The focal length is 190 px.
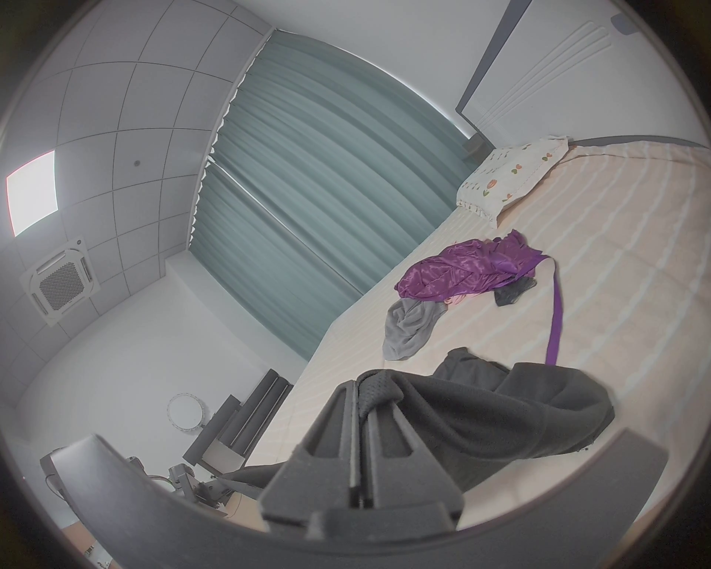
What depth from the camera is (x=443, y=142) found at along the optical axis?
3.962 feet

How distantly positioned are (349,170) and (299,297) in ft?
5.044

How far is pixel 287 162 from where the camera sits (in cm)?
158.8

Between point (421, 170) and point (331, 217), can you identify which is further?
point (331, 217)

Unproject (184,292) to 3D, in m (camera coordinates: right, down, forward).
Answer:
(-2.596, 0.110, 2.328)

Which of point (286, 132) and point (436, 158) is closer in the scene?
point (436, 158)

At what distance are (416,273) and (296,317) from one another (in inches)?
87.13

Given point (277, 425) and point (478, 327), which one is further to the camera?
point (277, 425)

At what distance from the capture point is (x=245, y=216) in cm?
199.0

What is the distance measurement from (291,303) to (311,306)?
29.9 cm

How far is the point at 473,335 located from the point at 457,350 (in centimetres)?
5.4

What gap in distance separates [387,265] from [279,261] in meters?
1.234

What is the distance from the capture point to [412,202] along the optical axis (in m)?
1.495

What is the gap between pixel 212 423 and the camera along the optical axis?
1580mm

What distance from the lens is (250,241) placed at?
213.4cm

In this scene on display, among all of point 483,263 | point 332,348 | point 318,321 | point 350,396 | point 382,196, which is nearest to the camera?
point 350,396

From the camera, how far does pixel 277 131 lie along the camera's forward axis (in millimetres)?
1458

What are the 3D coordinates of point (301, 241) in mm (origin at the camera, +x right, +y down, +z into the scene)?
(-564, -455, 1944)

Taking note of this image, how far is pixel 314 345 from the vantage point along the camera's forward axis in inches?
104.55

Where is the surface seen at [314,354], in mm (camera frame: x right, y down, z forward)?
(-328, 565, 1485)

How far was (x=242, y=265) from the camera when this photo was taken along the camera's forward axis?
7.721 ft

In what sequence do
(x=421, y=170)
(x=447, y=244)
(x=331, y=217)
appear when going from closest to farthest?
(x=447, y=244)
(x=421, y=170)
(x=331, y=217)

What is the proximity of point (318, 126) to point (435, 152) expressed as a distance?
1.022 meters
